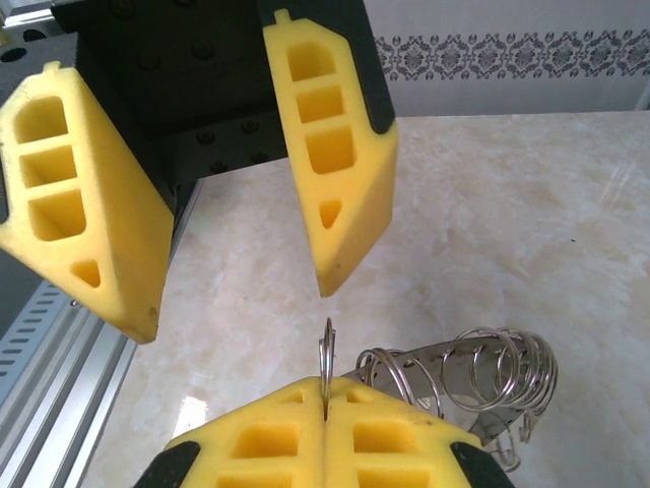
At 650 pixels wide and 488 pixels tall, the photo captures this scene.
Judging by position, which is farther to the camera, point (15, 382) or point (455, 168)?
point (455, 168)

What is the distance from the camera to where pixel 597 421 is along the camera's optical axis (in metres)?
0.292

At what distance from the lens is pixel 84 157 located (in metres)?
0.087

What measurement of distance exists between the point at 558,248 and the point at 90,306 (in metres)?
0.450

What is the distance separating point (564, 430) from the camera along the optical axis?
28.8 centimetres

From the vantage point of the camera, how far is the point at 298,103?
0.294 feet

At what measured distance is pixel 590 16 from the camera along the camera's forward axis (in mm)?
602

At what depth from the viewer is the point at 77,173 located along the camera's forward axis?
86 millimetres

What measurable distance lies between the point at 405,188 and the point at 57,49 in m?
0.446

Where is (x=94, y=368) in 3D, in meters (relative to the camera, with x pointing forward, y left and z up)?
(0.341, 0.198, -0.103)

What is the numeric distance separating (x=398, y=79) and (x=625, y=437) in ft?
1.900

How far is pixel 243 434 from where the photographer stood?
0.069m

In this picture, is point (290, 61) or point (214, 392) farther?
point (214, 392)

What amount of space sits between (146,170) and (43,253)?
49 mm

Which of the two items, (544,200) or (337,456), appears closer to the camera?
(337,456)

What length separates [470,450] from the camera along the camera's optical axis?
0.201ft

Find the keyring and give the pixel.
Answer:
(477, 369)

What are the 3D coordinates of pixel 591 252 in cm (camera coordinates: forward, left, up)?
(41.5, -27.9, -0.5)
